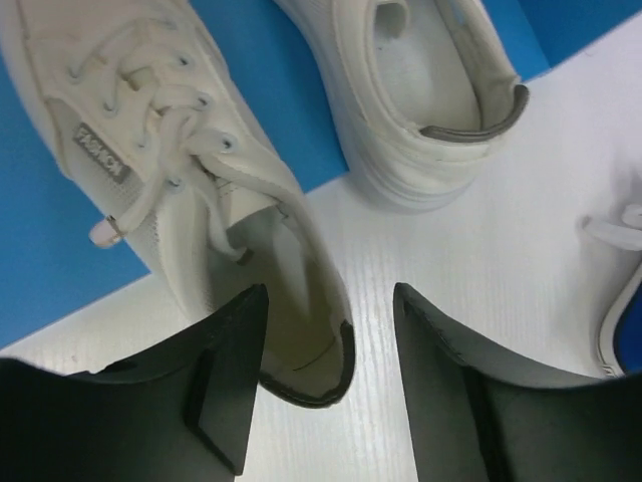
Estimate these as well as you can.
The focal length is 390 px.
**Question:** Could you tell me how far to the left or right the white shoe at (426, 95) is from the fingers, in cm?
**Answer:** About 4.8 cm to the right.

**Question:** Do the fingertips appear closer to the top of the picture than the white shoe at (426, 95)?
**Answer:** No.

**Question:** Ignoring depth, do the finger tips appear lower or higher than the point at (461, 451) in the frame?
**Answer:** The finger tips are higher in the frame.

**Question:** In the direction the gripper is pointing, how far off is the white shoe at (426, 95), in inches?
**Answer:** Looks like 3.8 in.

